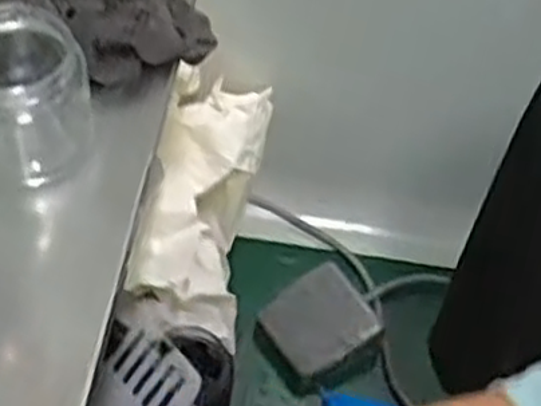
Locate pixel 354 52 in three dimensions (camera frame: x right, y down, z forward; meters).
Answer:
(0.060, -0.108, 0.681)

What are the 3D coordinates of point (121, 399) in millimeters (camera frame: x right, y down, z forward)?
(-109, 144, 670)

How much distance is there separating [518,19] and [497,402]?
0.35m

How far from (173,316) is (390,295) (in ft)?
0.67

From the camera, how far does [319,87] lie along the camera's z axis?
0.72 metres

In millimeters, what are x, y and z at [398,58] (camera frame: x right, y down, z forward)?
(90, -102, 673)

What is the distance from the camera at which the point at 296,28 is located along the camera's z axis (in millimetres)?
672

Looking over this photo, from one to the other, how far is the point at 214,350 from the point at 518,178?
303 millimetres

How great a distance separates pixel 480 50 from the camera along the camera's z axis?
657 mm

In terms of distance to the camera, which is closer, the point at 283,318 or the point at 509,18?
the point at 509,18

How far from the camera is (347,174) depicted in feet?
2.58

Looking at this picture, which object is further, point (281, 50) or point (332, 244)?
point (332, 244)

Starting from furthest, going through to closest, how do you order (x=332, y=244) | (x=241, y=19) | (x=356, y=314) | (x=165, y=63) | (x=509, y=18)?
(x=332, y=244) → (x=356, y=314) → (x=241, y=19) → (x=509, y=18) → (x=165, y=63)

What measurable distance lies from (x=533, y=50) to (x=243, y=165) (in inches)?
8.68

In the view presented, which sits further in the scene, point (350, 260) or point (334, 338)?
point (350, 260)

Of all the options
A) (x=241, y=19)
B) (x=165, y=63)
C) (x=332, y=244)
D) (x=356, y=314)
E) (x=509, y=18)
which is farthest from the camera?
(x=332, y=244)

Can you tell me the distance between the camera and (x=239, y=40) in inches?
27.57

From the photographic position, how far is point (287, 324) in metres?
0.75

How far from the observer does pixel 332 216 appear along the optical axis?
0.81 m

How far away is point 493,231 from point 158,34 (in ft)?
0.70

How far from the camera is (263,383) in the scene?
2.439ft

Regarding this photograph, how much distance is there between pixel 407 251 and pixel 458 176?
0.08 metres

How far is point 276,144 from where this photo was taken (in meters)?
0.77
